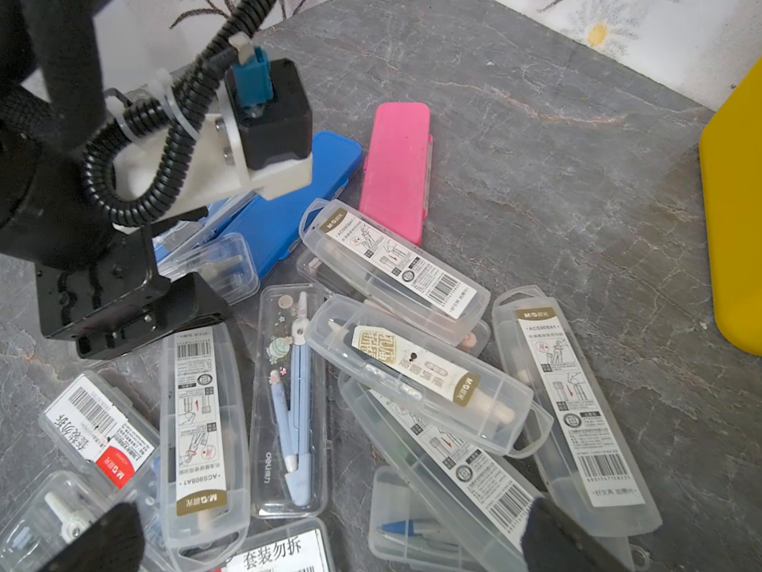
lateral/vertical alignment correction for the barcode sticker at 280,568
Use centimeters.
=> 2.4 centimeters to the left, 10.8 centimeters down
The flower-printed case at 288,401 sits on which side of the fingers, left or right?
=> left
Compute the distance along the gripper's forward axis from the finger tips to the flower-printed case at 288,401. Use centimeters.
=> about 12.6 centimeters
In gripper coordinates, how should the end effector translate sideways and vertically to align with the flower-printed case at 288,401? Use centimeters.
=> 2.4 centimeters to the left, 6.6 centimeters down
